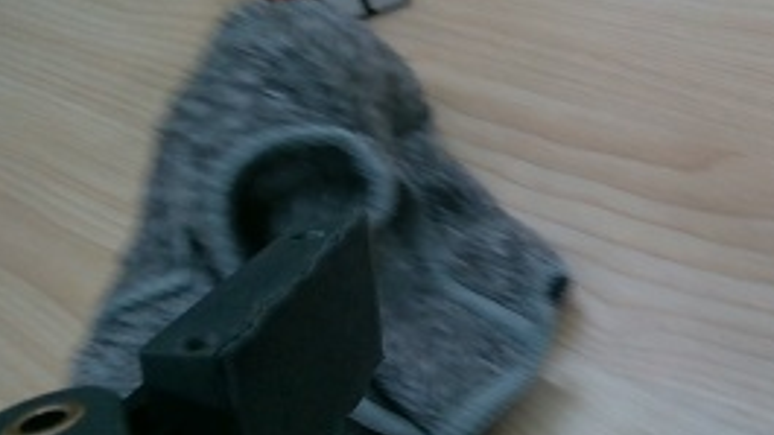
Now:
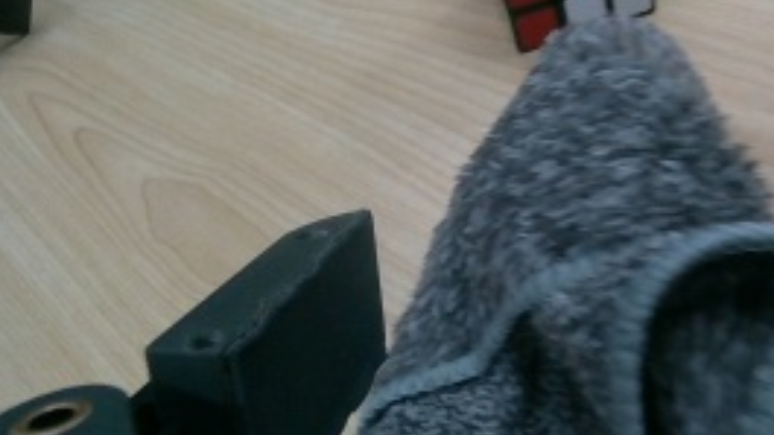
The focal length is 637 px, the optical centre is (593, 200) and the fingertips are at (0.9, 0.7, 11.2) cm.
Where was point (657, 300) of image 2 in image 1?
[235, 179]
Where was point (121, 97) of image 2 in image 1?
out of view
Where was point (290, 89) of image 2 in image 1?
[73, 87]
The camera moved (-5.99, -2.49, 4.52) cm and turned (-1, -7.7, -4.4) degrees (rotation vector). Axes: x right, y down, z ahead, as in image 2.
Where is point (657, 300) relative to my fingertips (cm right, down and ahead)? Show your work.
Match in image 1: (235, 179)
Lens distortion: small
Corrected for the turn = (235, 179) rotated by (1, 7.7, 4.4) degrees = (343, 147)
Shift in x = 343 − 657 = -314 px
Pixels from centre = 343 − 593 = -250 px
Depth = (focal length × move right − pixels from centre × move ahead) / shift = (637 × (-5.99) − (-250) × 4.52) / (-314) = (-3815.63 − (-1130)) / (-314) = -2685.63 / (-314) = 8.6 cm
Right of the camera = (x − centre x) × depth / focal length = (657 − 593) × 8.6 / 637 = 0.9 cm
Down from the camera = (y − centre y) × depth / focal length = (300 − 200) × 8.6 / 637 = 1.4 cm
Offset = (right, down, depth) − fingertips = (0.9, 1.4, 8.6) − (0.9, 0.7, 11.2) = (0.0, 0.7, -2.6) cm
Between the fingers? maybe
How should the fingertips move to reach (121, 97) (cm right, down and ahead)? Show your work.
Match in image 1: out of view, so can't triangulate
Depth by eye ≈ 26.9 cm
Right of the camera ≈ -20.2 cm
Down from the camera ≈ -4.4 cm
Offset = (right, down, depth) − fingertips = (-20.2, -4.4, 26.9) − (0.9, 0.7, 11.2) = (-21.1, -5.1, 15.7) cm
Between the fingers? no
